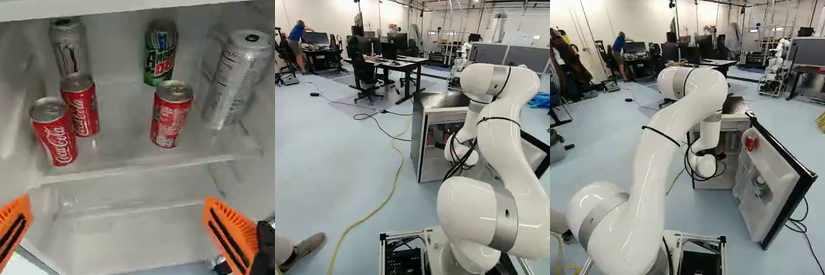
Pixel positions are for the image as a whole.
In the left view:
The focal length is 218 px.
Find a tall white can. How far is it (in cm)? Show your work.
Location: (238, 78)
Edge pixels: (216, 70), (254, 87)
Size in pixels = sqrt((254 - 216)^2 + (87 - 70)^2) = 42 px
Physical size ≈ 6.2 cm
Depth = focal length * physical size / size in pixels = 218 * 6.2 / 42 = 32.2 cm
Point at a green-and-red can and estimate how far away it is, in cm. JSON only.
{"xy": [160, 51], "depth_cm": 42.9}
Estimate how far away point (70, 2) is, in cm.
17.6
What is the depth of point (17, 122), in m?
0.325
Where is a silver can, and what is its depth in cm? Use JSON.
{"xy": [69, 47], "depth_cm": 37.9}
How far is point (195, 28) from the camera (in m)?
0.461
